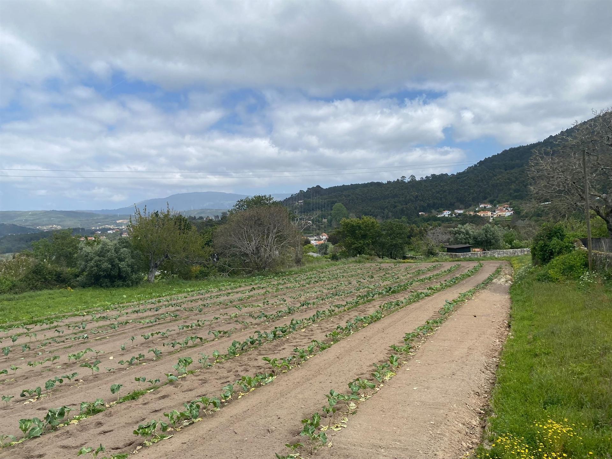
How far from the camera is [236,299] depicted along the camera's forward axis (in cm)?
1958

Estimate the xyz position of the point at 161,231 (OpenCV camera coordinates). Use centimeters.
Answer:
(-1181, 14, 3095)

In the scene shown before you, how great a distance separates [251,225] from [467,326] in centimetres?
2637

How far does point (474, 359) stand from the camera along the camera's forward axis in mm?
8594

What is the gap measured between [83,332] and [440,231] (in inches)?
2724

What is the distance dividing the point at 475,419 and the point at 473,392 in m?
1.04

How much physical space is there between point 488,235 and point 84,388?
66397 millimetres

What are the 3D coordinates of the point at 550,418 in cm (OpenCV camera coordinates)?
(351, 273, 544)

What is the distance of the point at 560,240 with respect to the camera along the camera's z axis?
72.6ft

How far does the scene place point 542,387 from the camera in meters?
6.60

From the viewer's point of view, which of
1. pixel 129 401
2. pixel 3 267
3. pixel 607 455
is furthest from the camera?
pixel 3 267

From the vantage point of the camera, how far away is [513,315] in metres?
13.4

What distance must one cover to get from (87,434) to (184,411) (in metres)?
1.40

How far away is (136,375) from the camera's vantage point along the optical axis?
27.5 ft

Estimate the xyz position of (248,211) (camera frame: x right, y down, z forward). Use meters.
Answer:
(-5.55, -1.77, 36.47)

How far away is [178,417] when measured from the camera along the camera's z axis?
5953 millimetres

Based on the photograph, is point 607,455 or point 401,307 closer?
point 607,455

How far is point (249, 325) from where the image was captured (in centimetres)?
1313

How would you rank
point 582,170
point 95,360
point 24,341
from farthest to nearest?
point 582,170, point 24,341, point 95,360

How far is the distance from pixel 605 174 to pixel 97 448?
27.9 meters

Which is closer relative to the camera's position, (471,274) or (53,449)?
(53,449)

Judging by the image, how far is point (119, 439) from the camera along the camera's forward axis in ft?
18.1

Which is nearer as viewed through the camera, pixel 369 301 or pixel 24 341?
pixel 24 341
